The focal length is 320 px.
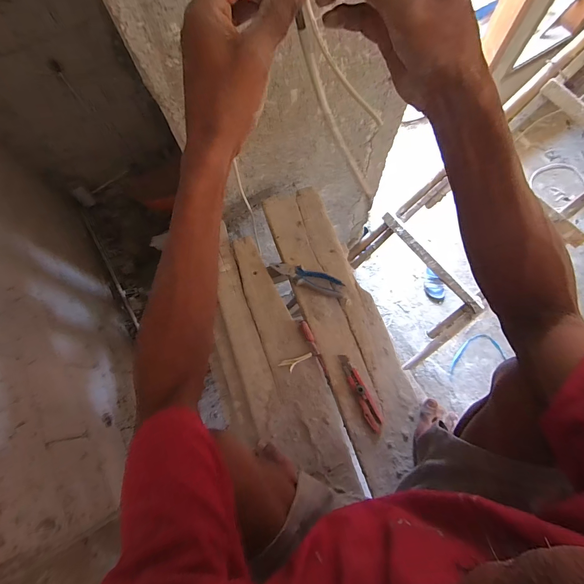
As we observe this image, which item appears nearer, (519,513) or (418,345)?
(519,513)

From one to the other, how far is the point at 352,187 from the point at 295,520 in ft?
3.680

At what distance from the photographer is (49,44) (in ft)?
5.740

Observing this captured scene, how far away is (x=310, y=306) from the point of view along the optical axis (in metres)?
0.791

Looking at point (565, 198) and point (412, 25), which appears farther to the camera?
point (565, 198)

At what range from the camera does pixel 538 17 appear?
5.307ft

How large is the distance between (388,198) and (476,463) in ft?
4.714

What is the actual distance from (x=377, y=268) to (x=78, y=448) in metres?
1.726

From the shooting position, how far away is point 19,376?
1.080 m

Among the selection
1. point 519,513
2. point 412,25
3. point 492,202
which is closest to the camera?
point 412,25

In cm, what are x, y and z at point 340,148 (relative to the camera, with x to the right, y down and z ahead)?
(15.3, -44.8, 99.7)

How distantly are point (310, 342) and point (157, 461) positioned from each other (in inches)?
19.69

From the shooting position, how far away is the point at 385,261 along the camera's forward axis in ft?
6.628

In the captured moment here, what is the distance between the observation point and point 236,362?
2.478ft

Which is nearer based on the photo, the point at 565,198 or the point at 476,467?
the point at 476,467

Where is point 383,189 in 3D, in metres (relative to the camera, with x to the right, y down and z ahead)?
(0.455, -0.511, 1.587)

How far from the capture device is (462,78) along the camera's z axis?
0.229m

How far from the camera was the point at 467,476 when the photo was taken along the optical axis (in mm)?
371

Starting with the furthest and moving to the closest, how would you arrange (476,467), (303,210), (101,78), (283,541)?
(101,78) → (303,210) → (476,467) → (283,541)

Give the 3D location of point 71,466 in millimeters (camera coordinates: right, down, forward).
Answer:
(-715, 566, 1038)

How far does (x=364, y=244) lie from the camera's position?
5.889 feet

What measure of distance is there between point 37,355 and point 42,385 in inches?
4.55

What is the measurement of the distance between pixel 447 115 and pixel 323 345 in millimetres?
576
